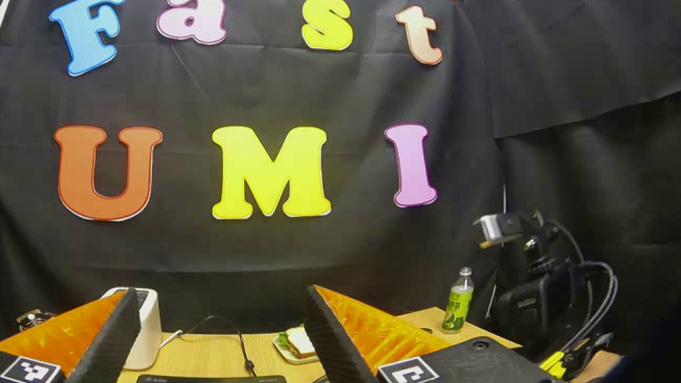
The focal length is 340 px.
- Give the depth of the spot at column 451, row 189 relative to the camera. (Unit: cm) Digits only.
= 107.8
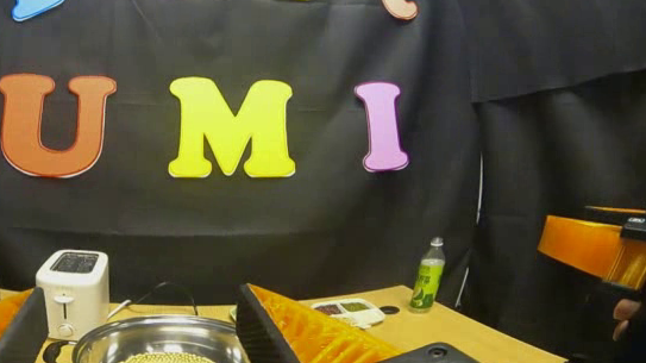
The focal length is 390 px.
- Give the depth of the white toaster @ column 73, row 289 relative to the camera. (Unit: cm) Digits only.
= 50.6
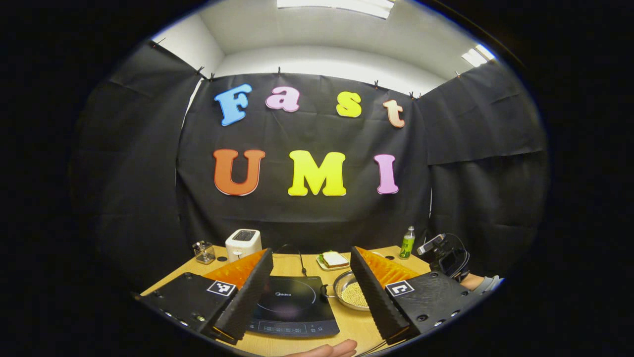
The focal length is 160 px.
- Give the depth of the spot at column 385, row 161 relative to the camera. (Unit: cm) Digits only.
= 93.6
